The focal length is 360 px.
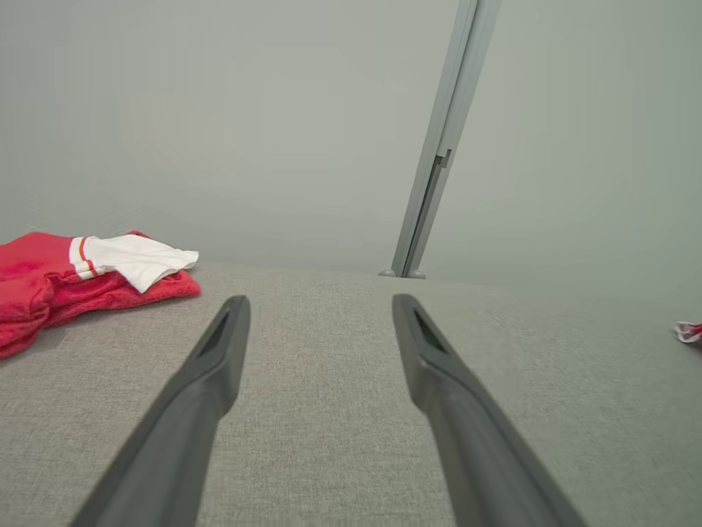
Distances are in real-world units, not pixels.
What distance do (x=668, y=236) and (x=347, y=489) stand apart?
1018mm

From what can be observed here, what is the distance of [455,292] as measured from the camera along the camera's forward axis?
0.46 meters

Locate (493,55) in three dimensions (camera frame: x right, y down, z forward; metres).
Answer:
(0.246, -0.358, 0.643)

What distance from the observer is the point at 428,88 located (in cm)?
64.1

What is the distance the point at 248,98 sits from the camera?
0.60 m

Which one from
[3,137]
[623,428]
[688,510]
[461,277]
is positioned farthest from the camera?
[461,277]

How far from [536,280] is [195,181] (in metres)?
0.77

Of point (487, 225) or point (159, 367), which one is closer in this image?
point (159, 367)

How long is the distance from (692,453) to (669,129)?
29.12 inches

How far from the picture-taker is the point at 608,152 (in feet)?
2.46

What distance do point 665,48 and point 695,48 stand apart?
6.7 cm

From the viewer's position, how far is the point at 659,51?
676mm

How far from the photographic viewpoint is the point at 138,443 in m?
0.06

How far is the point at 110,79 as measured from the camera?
0.55 metres

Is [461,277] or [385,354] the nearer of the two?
[385,354]

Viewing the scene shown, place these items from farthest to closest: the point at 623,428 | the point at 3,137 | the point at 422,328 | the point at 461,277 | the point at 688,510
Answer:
1. the point at 461,277
2. the point at 3,137
3. the point at 623,428
4. the point at 688,510
5. the point at 422,328

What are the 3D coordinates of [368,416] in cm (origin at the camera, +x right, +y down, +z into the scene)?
(1.2, 10.6, 24.3)

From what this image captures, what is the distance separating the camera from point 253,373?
26.0 cm

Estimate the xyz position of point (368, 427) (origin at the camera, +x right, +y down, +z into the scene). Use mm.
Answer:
(12, 110, 236)

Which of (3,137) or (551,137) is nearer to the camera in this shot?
(3,137)

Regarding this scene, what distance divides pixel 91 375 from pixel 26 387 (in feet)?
0.13

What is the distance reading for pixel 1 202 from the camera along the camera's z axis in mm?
592

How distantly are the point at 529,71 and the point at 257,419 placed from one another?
2.390 ft
